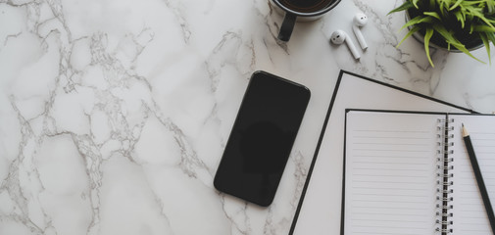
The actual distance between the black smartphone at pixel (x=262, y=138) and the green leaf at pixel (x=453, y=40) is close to 9.1 inches.
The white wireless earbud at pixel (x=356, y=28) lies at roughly 29.6 inches from the camera.
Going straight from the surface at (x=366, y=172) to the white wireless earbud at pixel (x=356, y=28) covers 6.4 inches.
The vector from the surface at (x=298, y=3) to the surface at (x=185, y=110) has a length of 6.8 inches.
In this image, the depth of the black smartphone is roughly 29.6 inches.
